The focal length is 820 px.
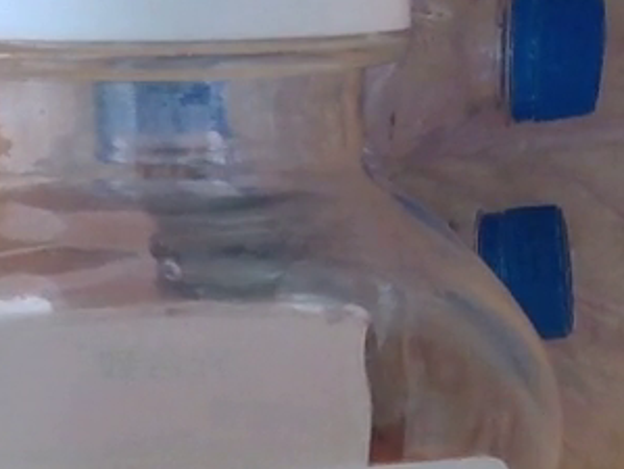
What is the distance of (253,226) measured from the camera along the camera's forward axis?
0.226 feet

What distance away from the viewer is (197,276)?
62 mm

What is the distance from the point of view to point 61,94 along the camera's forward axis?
0.068 m

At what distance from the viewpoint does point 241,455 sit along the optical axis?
60 millimetres

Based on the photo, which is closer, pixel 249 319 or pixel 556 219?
pixel 249 319

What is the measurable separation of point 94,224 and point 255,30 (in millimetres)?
20

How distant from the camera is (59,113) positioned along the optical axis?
0.227 feet

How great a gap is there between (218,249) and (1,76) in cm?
2.5

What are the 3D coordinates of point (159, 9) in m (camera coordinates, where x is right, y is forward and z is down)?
(-0.012, 0.065, -0.018)

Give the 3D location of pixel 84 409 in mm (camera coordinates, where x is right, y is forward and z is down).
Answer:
(-16, 57, 13)

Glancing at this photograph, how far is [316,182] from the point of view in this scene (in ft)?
0.248

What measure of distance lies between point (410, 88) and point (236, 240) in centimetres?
15.3

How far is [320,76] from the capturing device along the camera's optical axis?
0.074 metres

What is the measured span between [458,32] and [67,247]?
17.0 cm

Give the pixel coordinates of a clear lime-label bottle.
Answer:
(168, 338)

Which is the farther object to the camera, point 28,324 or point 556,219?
point 556,219

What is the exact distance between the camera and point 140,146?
6.9 cm
